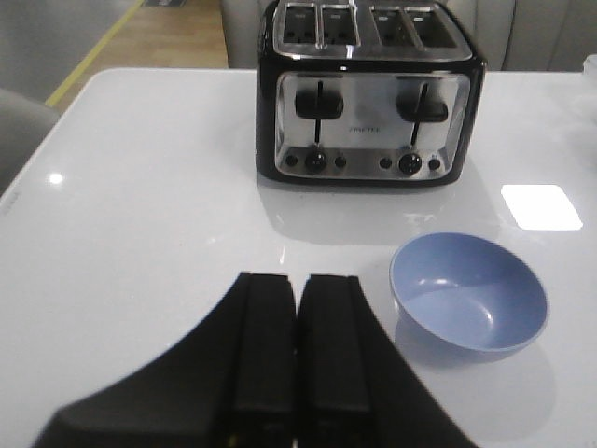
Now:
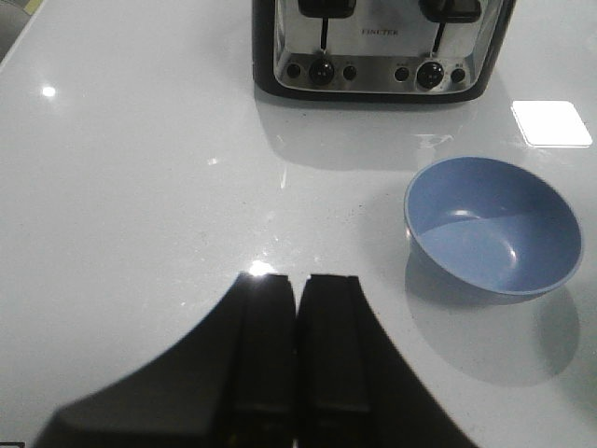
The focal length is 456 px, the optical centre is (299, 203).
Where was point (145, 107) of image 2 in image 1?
[160, 192]
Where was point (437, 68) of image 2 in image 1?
[416, 158]
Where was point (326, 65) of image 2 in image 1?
[319, 156]
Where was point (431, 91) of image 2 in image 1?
[412, 178]
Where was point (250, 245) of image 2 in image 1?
hidden
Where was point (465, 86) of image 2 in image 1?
[441, 173]
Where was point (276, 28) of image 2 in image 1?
[277, 126]
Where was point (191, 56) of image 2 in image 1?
[202, 149]
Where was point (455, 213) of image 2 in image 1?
[436, 282]
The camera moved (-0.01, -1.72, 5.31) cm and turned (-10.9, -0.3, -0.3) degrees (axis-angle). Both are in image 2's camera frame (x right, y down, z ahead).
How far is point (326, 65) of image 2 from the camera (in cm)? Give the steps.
Match in image 1: (319, 156)
Lens distortion: small
With the camera's turn undone = (319, 156) rotated by (10.9, 0.3, 0.3) degrees = (323, 66)
Shift in x = 323 - 326 = -3 px, too small to triangulate
Estimated depth ≈ 48.4 cm
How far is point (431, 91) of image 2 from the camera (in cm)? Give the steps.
Match in image 1: (412, 178)
Lens distortion: small
With the camera's turn undone = (412, 178) rotated by (10.9, 0.3, 0.3) degrees = (418, 90)
Shift in x = 418 - 431 = -13 px
Pixels from centre = 418 - 299 = 119 px
Depth = (focal length · move right - pixels from centre · move ahead) / shift = (456 · (-0.01) - 119 · 5.31) / (-13) = (-4.56 - 631.89) / (-13) = -636.45 / (-13) = 49.0 cm
